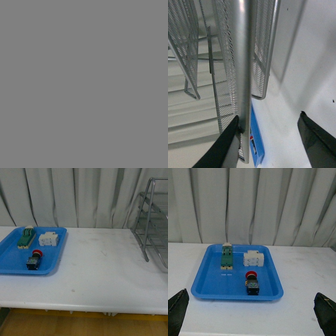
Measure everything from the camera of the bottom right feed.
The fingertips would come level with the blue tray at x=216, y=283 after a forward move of 32cm.
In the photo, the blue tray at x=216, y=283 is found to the left of the gripper.
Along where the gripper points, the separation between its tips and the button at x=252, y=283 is 29cm.
